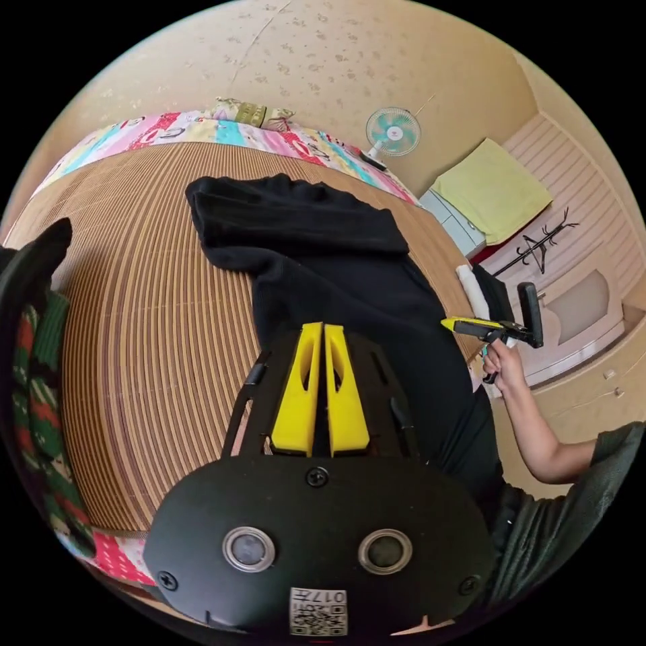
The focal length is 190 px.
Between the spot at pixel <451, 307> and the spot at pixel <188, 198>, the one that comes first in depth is the spot at pixel <188, 198>.
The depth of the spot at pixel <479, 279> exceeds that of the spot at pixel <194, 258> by 48.8cm.
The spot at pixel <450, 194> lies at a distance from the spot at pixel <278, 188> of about 223.3cm.
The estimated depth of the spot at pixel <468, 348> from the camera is 56.4cm.
